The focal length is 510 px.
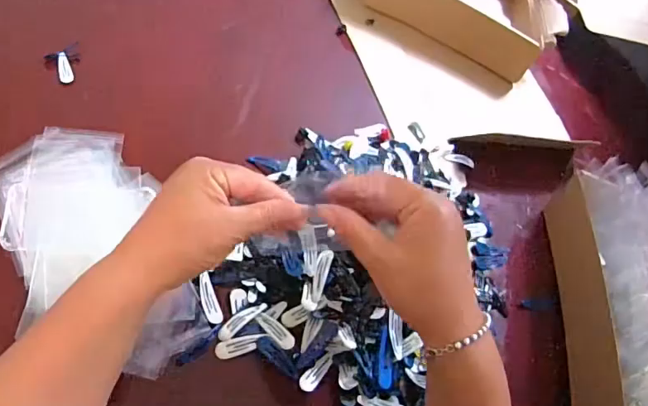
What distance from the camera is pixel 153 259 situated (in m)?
0.302

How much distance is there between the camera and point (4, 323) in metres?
0.327

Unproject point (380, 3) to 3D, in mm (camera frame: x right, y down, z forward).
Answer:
(97, -294, 722)

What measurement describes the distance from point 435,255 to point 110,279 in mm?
200

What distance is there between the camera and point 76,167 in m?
0.428

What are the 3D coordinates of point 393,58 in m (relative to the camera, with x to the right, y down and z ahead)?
(0.102, -0.196, 0.681)

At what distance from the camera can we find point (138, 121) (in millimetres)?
485

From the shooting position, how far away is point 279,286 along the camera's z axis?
1.366ft

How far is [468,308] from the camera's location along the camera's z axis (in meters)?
0.312

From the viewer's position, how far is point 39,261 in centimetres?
36.4

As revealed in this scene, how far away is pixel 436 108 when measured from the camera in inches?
25.45

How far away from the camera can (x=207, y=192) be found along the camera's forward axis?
32.2cm

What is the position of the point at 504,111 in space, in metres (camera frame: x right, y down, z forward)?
(0.267, -0.131, 0.701)

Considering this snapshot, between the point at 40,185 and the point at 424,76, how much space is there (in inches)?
19.84
